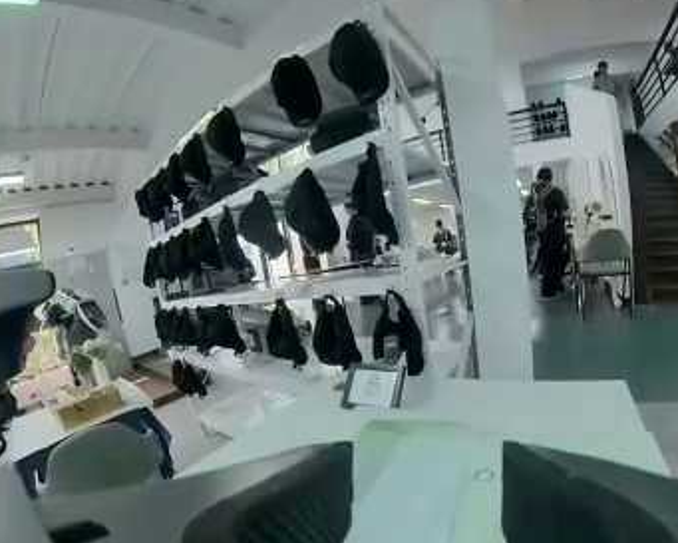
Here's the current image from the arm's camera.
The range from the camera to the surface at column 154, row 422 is 1.242 m.
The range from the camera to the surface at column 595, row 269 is 2.019 m.
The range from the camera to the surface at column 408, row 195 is 0.803 m.
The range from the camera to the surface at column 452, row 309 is 3.382 m.
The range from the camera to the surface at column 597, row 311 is 2.031 m.
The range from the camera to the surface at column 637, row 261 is 1.821 m.
